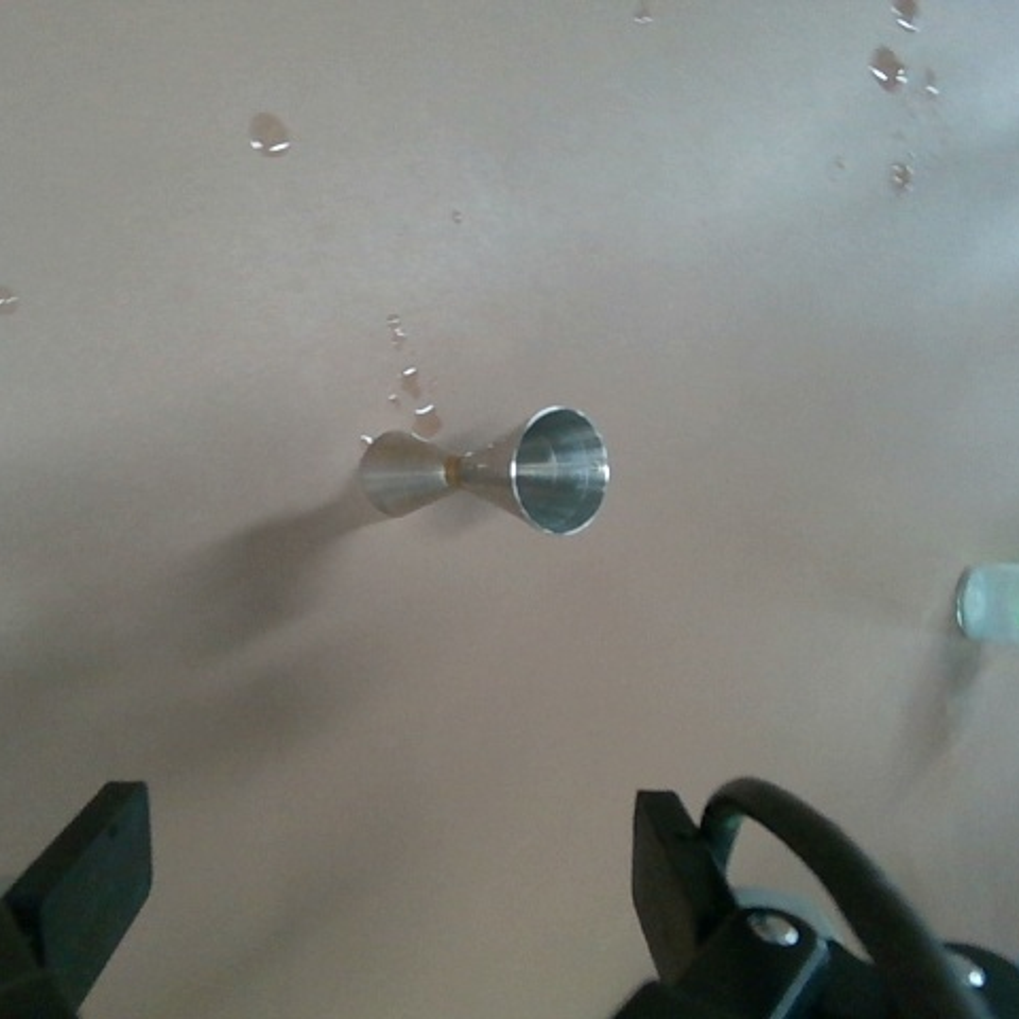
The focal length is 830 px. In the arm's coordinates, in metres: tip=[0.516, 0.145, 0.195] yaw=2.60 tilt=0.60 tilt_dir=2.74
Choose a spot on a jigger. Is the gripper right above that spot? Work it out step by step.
Jigger: at (491, 470)
Spot straight below the gripper: (138, 675)
Gap right in the picture ~ 0.114 m
Gap up in the picture ~ 0.079 m
Picture right, in the arm's axes = (cos(yaw), sin(yaw)) = (cos(2.60), sin(2.60)) = (-0.857, 0.516)
Picture up, in the arm's axes = (-sin(yaw), cos(yaw)) = (-0.516, -0.857)
Move = gap right * picture right + gap up * picture up = 0.114 * (-0.857, 0.516) + 0.079 * (-0.516, -0.857) = (-0.138, -0.009) m
Target = tip + move = (0.516, 0.145) + (-0.138, -0.009) = (0.378, 0.136) m
Length of the move = sqrt((-0.138)**2 + (-0.009)**2) = 0.138 m
Lined up (within 0.02 m)? 0.138 >= 0.02, so no
